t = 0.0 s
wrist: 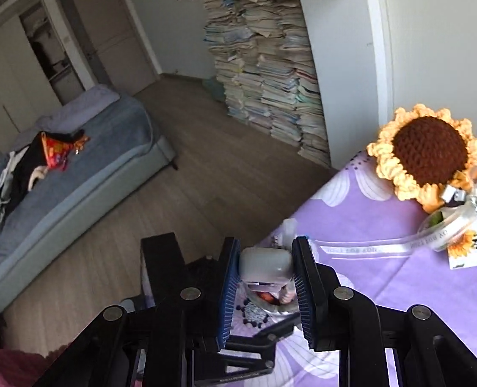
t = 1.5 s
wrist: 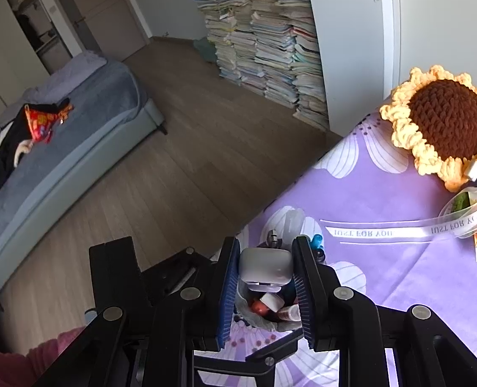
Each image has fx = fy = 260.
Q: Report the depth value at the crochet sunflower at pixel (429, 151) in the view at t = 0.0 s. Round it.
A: 30 centimetres
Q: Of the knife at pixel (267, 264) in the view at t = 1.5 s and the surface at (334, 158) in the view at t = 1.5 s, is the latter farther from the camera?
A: Yes
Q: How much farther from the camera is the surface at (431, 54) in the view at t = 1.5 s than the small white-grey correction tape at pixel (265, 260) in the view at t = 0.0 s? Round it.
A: 33 centimetres
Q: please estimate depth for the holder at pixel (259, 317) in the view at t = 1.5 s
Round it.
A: 17 centimetres
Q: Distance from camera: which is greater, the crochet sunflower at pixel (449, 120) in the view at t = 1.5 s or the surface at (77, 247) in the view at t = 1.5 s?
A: The surface at (77, 247) in the view at t = 1.5 s
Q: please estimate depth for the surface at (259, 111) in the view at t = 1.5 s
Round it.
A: 130 centimetres
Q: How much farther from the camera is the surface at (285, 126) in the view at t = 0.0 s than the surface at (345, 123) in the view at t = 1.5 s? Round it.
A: 46 centimetres
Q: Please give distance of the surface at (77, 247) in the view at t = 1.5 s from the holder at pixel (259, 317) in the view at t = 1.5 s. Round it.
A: 133 centimetres
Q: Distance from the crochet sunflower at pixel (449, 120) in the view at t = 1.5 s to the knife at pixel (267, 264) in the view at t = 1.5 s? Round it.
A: 29 centimetres
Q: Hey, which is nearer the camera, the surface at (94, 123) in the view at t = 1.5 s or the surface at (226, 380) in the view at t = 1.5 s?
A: The surface at (226, 380) in the view at t = 1.5 s
